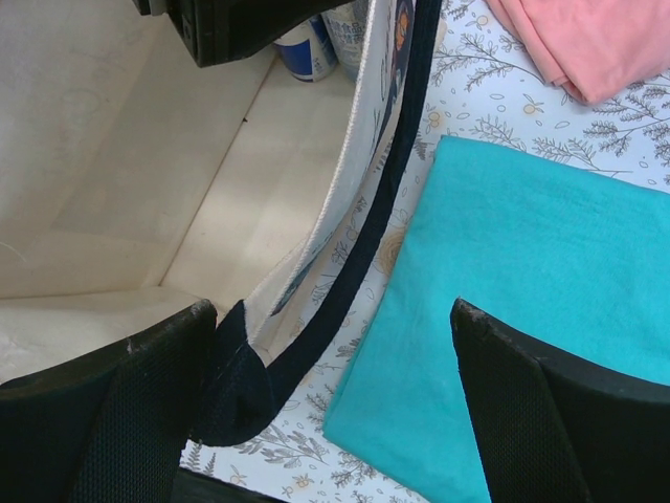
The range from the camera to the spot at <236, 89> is 14in.
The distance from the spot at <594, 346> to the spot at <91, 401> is 13in.
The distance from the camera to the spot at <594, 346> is 12in.
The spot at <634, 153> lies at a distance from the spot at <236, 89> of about 13in.
